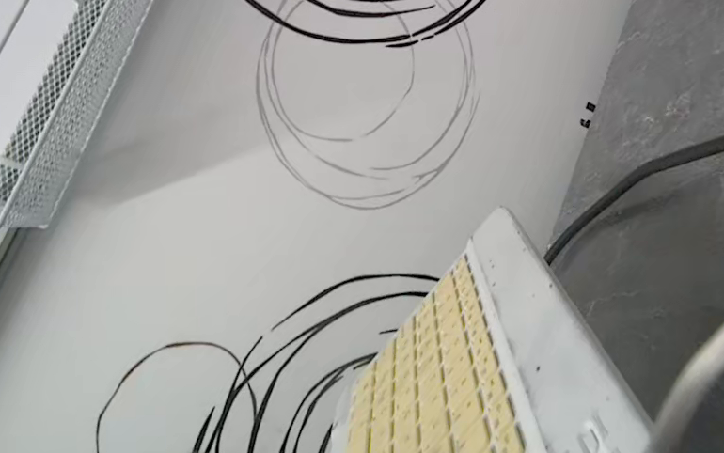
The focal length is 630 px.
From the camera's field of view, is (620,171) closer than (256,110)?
Yes

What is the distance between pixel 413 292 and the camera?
0.55 m

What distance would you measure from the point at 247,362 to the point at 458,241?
0.635 ft

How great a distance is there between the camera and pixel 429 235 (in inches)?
21.63

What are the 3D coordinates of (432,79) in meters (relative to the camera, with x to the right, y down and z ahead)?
(0.064, -0.124, 0.547)

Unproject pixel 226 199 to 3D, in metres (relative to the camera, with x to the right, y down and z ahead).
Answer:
(-0.107, -0.025, 0.540)

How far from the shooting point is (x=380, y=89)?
1.788 feet

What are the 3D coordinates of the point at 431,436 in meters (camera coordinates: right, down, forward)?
(0.028, 0.071, 0.248)

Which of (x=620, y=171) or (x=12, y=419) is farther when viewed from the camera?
(x=12, y=419)

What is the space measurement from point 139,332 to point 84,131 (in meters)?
0.15

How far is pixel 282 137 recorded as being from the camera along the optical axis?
21.32 inches

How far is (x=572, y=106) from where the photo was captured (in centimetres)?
55.2

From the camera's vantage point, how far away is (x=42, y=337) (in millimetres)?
531

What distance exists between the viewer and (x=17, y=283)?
528mm

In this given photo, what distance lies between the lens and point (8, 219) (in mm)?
451

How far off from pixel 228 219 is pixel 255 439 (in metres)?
0.16

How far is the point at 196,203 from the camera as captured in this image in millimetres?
538

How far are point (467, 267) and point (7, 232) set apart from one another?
1.176ft

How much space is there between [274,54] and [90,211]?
0.18 meters

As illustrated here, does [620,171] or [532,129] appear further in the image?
[532,129]

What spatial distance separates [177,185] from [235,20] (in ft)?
0.45
